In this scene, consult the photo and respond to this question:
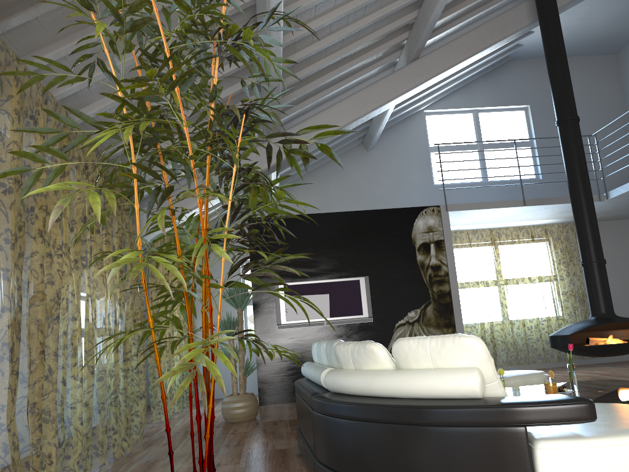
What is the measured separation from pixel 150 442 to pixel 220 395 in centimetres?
389

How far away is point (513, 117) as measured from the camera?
1040cm

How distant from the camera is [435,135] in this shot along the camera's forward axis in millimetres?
10215

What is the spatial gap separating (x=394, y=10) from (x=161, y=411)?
13371 mm

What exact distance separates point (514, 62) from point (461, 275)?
563cm

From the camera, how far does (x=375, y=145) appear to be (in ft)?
32.0

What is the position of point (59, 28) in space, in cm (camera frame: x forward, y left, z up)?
(338, 158, 128)

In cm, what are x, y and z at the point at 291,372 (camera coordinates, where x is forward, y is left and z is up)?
(745, 32, -186)

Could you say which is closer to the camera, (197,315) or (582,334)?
(582,334)

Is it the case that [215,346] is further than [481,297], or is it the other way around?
[481,297]

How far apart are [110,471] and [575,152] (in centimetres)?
550

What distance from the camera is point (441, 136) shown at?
10211 mm

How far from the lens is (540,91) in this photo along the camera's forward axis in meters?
10.4

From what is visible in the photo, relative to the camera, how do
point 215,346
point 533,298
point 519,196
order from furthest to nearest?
point 533,298 → point 519,196 → point 215,346

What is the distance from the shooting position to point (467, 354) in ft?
7.54

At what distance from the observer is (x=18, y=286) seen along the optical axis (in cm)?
923

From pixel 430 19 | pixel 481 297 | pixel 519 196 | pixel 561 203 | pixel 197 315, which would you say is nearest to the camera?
pixel 430 19

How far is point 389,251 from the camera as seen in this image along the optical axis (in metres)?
7.88

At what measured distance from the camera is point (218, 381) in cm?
160

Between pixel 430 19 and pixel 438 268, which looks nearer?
pixel 430 19

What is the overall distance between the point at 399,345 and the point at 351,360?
15.0 inches

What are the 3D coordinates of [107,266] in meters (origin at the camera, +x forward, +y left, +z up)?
(1.67, 0.63, -0.09)

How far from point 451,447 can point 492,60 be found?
9.10 m
